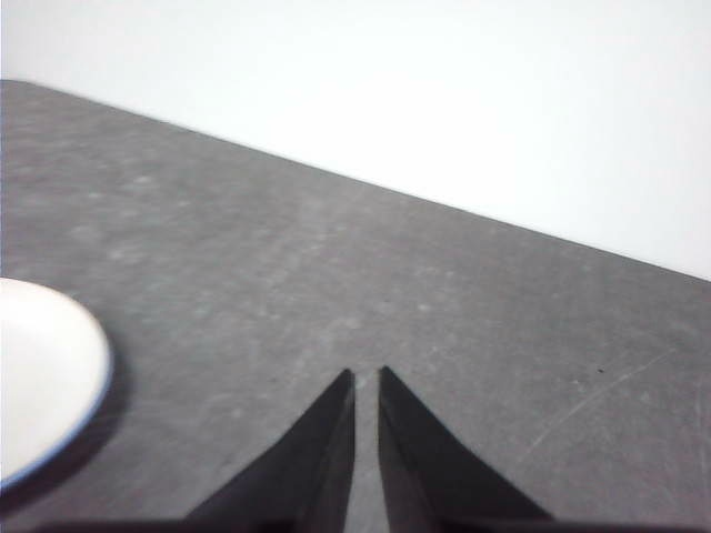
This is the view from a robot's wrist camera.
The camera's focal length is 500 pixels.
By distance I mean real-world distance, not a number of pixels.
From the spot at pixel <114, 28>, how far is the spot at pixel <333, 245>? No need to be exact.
roughly 53 cm
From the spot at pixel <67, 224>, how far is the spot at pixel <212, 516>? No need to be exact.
roughly 57 cm
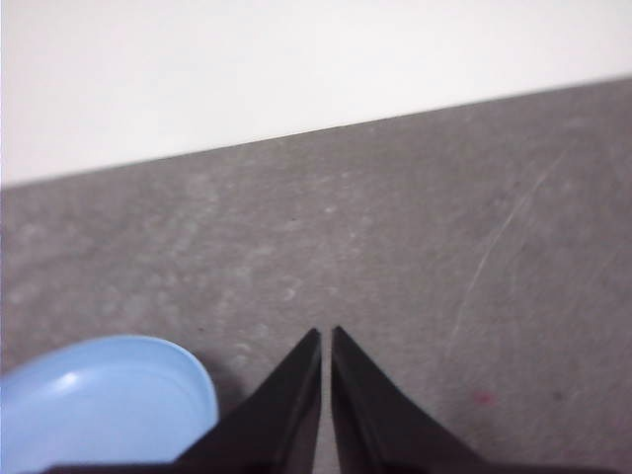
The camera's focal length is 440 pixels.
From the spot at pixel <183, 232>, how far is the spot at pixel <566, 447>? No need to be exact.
roughly 40 cm
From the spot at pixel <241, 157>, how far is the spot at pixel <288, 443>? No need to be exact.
roughly 62 cm
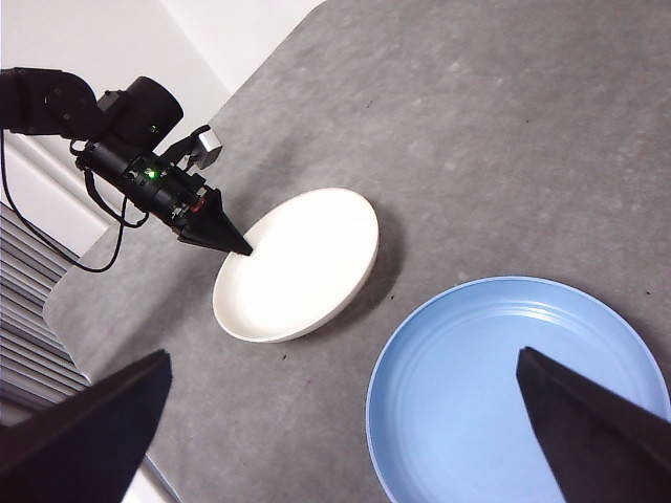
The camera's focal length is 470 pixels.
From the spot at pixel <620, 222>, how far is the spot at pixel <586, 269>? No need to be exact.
roughly 5 cm
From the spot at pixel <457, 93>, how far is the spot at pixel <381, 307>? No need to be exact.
roughly 30 cm
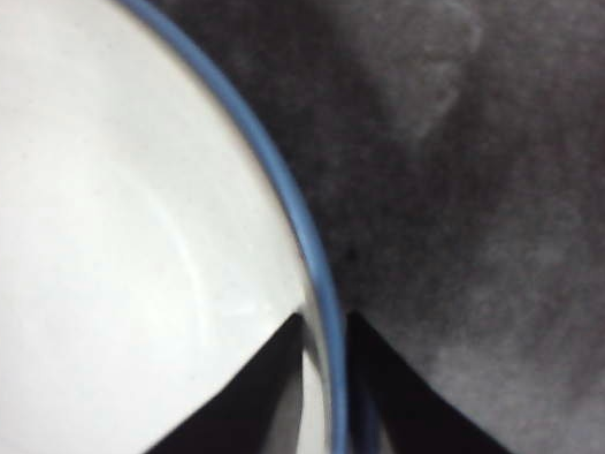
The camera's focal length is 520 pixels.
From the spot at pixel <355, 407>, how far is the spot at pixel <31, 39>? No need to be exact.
roughly 12 cm
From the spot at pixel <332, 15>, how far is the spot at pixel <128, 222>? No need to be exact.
roughly 8 cm
